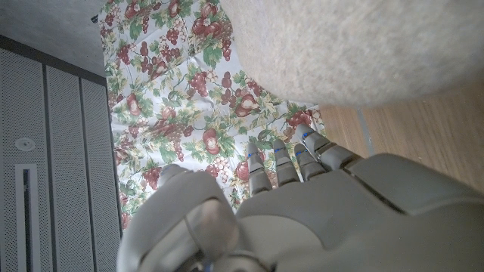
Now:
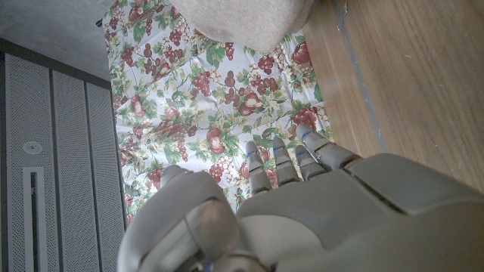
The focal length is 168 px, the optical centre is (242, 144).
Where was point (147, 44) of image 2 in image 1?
[143, 42]
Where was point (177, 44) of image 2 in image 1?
[174, 43]
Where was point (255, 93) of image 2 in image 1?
[252, 94]
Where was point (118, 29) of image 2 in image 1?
[114, 25]
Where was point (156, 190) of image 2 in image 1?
[151, 189]
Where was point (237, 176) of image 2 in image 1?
[232, 177]
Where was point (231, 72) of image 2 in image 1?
[227, 72]
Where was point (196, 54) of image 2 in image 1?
[193, 54]
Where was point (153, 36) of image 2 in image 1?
[150, 34]
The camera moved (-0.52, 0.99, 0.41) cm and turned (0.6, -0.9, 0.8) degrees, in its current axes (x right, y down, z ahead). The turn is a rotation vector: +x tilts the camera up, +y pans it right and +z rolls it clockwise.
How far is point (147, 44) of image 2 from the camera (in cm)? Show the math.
In image 1: (143, 42)
Lens distortion: small, but non-square pixels can throw off triangulation
Depth by eye: about 75.3 cm
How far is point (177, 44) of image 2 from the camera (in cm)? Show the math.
In image 1: (174, 43)
Lens distortion: small, but non-square pixels can throw off triangulation
Depth by eye: about 71.9 cm
